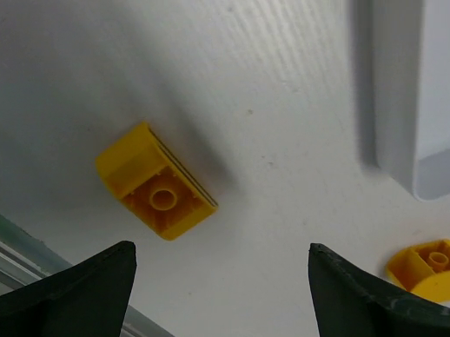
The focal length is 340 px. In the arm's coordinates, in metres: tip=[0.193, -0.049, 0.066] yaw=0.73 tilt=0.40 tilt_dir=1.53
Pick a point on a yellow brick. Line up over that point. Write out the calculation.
Yellow brick: pixel (158, 184)
Spot straight below the gripper: (201, 202)
Offset right in the picture ~ -0.020 m
Offset up in the picture ~ 0.012 m
Picture right, in the arm's axes = (cos(yaw), sin(yaw)) = (cos(0.73), sin(0.73)) = (0.745, 0.667)
Picture up, in the arm's axes = (-sin(yaw), cos(yaw)) = (-0.667, 0.745)
Move = offset right * picture right + offset up * picture up = -0.020 * (0.745, 0.667) + 0.012 * (-0.667, 0.745) = (-0.023, -0.004) m
Target = tip + move = (0.193, -0.049) + (-0.023, -0.004) = (0.170, -0.053) m
Distance to move = sqrt((-0.023)**2 + (-0.004)**2) = 0.023 m
Lined up already (within 0.02 m)? 0.023 >= 0.02, so no
